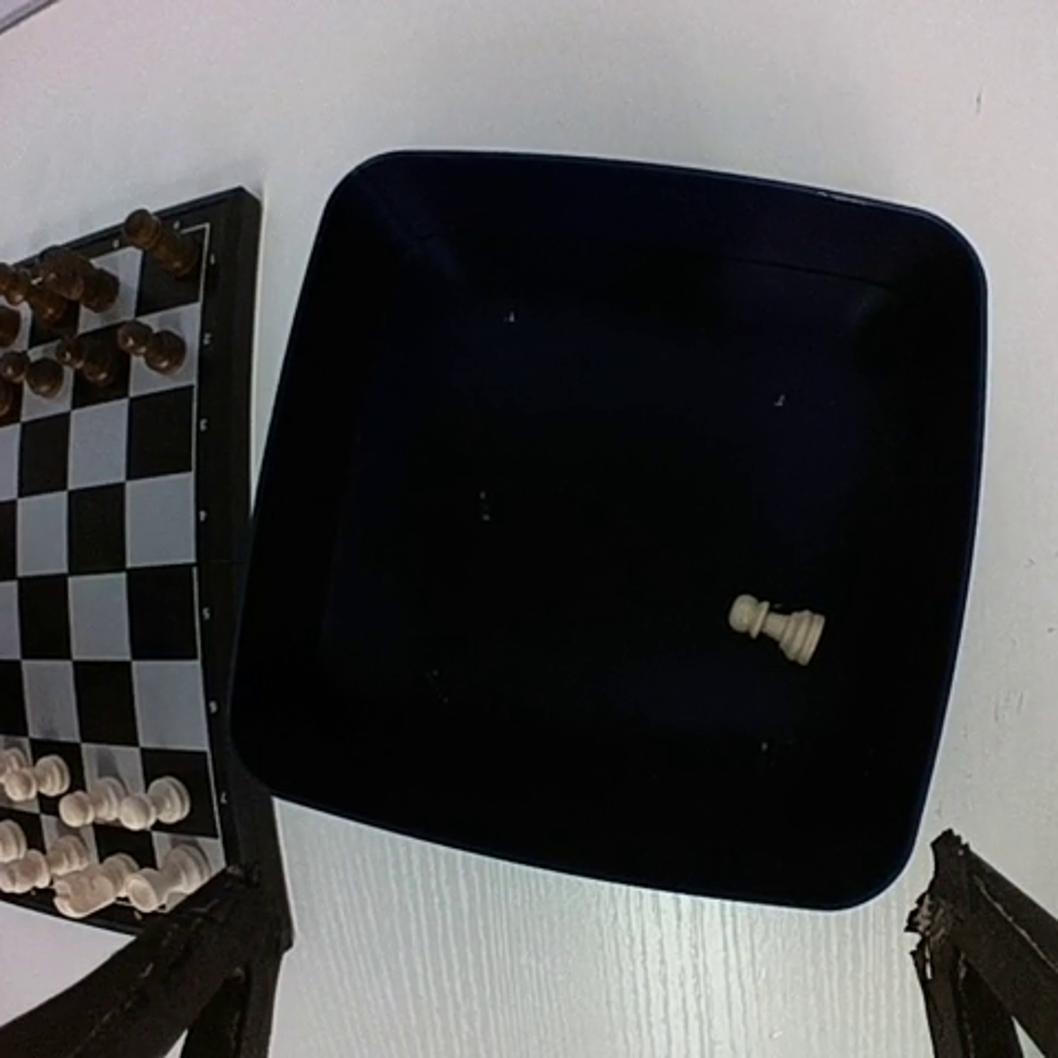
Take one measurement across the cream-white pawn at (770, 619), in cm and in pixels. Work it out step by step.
Actual size ~ 2.7 cm
Opposite edges: (734, 601), (817, 643)
Size in the image = sqrt((817 - 734)**2 + (643 - 601)**2) = 93 px
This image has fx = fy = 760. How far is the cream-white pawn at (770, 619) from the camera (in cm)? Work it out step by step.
Depth = focal length * actual size / size in the image = 760 * 2.7 / 93 = 22.1 cm
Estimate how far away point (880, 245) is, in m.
0.20
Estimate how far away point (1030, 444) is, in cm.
22.3
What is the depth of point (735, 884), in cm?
17.0
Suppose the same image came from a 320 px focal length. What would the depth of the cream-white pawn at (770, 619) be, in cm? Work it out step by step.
Depth = focal length * actual size / size in the image = 320 * 2.7 / 93 = 9.3 cm
